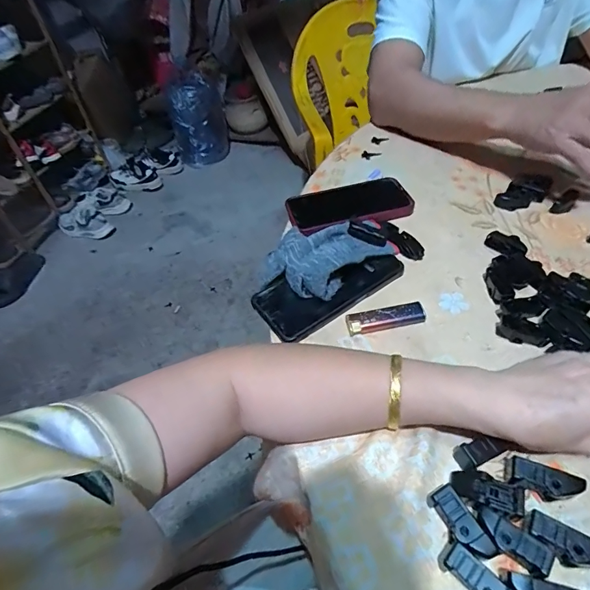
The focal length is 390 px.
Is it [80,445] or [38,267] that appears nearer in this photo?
[80,445]

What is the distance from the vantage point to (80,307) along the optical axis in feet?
5.541

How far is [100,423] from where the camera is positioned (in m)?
0.239

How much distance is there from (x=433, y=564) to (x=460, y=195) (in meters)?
0.441

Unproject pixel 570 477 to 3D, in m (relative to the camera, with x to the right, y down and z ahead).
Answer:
(0.197, 0.131, 0.270)

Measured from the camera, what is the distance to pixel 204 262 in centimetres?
175.5

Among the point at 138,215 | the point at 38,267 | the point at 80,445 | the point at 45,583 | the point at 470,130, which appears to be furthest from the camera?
the point at 138,215

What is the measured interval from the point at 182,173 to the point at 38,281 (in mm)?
938

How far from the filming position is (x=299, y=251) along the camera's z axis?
1.371 feet

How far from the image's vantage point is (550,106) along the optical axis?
1.460 feet

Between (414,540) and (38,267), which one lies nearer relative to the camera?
(414,540)

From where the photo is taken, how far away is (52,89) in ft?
6.445

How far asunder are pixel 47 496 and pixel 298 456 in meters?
0.180

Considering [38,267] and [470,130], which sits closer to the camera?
[470,130]

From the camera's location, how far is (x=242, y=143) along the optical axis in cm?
261.4

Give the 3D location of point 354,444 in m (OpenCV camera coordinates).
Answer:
(0.049, 0.122, 0.320)

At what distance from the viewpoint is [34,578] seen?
0.186 meters

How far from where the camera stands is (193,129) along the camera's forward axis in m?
2.192

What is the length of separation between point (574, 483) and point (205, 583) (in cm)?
40.3

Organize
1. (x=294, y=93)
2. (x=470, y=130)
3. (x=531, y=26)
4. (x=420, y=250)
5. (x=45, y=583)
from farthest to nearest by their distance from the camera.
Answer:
1. (x=294, y=93)
2. (x=531, y=26)
3. (x=470, y=130)
4. (x=420, y=250)
5. (x=45, y=583)

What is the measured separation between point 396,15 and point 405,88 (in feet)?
0.491

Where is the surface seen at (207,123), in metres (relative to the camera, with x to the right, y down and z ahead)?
(-0.475, -0.944, 2.164)

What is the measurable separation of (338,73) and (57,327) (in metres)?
1.528
